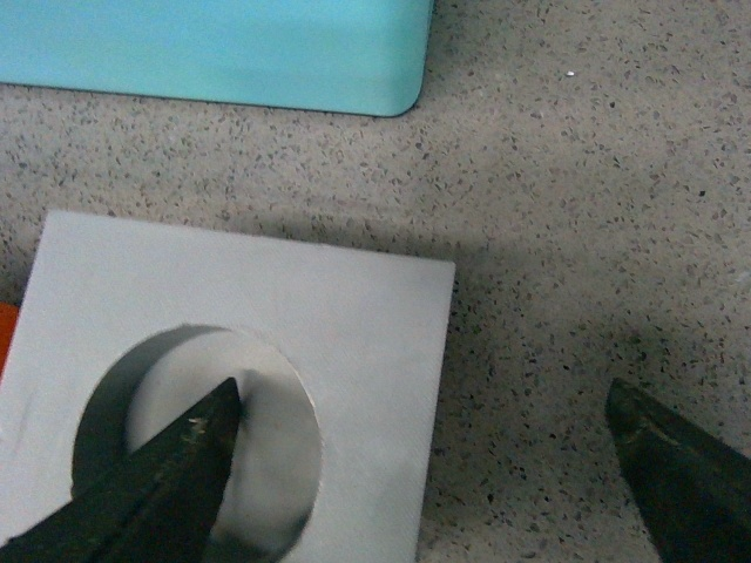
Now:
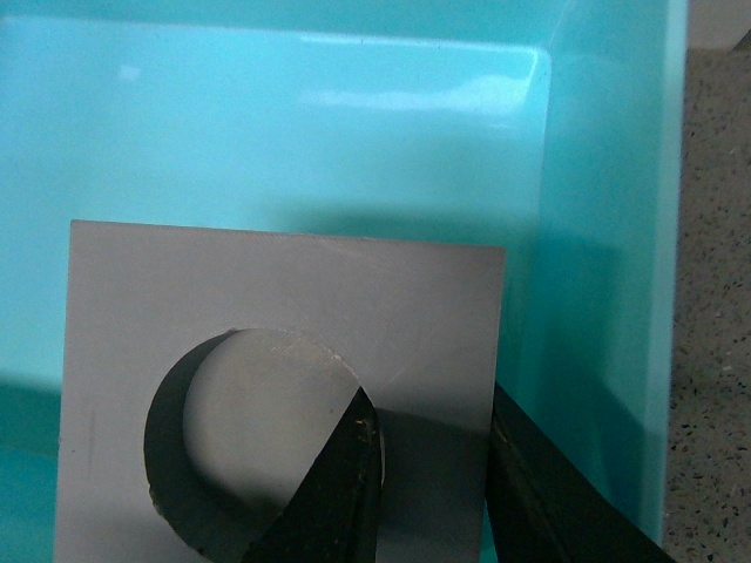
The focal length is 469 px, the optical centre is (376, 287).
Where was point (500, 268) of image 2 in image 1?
moved
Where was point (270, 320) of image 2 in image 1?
moved
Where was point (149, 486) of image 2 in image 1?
moved
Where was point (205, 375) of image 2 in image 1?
moved
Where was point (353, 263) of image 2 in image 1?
moved
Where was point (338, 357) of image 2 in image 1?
moved
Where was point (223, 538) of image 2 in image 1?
moved
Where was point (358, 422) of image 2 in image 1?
on the gripper
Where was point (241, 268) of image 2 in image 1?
moved
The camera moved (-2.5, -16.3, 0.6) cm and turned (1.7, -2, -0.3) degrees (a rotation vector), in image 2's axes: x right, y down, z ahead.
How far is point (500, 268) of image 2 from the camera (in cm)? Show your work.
In image 1: it moved, so can't triangulate
Depth by eye ≈ 8.6 cm
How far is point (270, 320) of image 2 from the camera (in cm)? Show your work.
In image 1: it moved, so can't triangulate
Depth by eye ≈ 9.1 cm
